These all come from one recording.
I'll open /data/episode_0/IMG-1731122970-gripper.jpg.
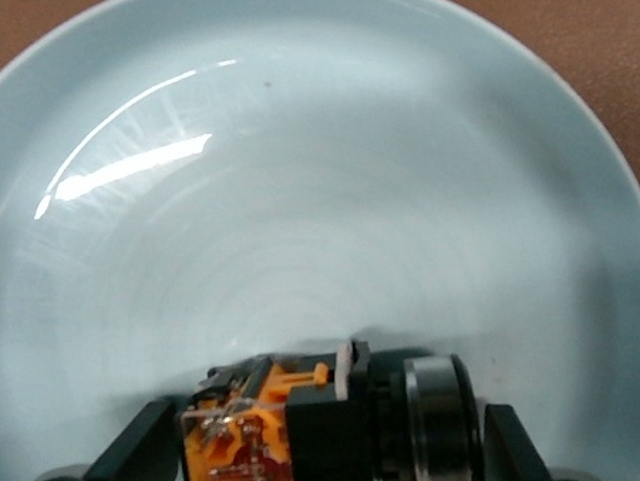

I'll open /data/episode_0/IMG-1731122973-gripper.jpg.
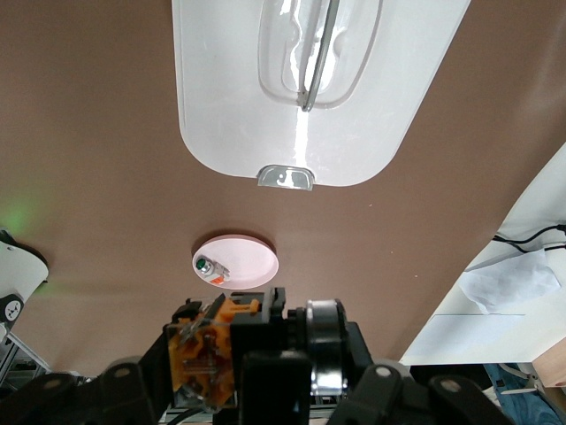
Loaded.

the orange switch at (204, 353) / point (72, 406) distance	4.1 cm
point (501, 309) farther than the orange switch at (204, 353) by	88.5 cm
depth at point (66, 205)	60.9 cm
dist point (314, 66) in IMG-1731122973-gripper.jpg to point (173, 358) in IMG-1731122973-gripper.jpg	27.1 cm
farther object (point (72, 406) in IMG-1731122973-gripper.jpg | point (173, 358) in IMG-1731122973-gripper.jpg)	point (173, 358) in IMG-1731122973-gripper.jpg
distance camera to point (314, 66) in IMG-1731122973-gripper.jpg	30.9 cm
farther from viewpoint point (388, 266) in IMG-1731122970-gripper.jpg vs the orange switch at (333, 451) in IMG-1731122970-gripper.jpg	point (388, 266) in IMG-1731122970-gripper.jpg
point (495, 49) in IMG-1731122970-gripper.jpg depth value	12.4 cm
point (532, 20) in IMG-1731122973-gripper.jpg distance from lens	42.9 cm
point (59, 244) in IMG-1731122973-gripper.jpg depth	68.5 cm
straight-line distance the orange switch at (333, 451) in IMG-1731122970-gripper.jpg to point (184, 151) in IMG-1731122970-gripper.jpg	8.0 cm
